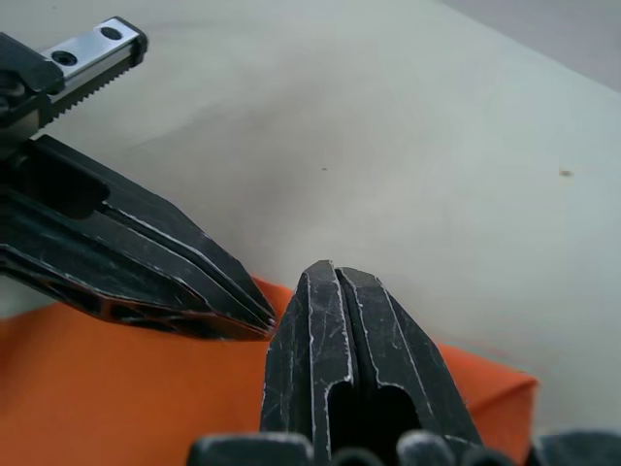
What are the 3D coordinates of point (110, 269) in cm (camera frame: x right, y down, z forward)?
(-4.6, 0.9, 8.7)

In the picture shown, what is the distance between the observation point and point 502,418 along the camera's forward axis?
0.273 ft

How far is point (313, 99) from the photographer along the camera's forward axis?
16.0 cm

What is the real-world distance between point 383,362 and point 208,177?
9.5cm

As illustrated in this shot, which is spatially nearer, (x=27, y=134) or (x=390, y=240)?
(x=27, y=134)

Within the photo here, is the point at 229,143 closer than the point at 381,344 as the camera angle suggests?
No

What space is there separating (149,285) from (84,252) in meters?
0.016

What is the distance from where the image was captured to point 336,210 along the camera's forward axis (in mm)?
130

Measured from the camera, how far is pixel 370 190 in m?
0.136

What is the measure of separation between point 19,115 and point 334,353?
0.085 metres

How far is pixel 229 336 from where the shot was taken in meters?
0.097

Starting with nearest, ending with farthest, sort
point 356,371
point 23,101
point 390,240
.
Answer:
1. point 356,371
2. point 23,101
3. point 390,240

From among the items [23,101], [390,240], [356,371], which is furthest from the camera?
[390,240]

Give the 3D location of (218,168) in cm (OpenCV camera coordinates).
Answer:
(-3.3, -2.2, 13.6)

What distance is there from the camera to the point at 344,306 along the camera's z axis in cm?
7.4

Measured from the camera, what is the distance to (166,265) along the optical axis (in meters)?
0.089

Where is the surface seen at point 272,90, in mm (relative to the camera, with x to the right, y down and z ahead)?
(-16, -59, 160)

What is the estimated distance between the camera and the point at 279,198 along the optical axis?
0.131 metres

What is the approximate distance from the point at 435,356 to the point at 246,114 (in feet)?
0.394

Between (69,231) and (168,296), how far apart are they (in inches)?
1.06

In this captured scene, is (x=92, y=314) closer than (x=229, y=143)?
Yes

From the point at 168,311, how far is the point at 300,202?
0.194ft

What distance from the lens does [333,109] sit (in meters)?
0.158
